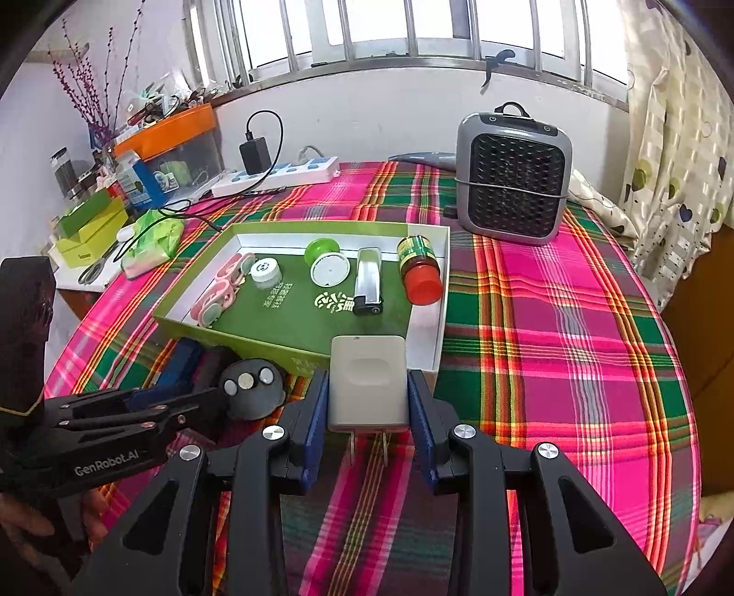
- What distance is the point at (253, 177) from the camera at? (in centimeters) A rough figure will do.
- 45 centimeters
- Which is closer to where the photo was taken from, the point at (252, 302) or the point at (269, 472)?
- the point at (269, 472)
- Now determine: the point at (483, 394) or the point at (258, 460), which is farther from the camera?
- the point at (483, 394)
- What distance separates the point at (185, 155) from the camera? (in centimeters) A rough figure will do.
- 50 centimeters
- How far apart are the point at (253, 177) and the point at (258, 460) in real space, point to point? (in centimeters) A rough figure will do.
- 51 centimeters
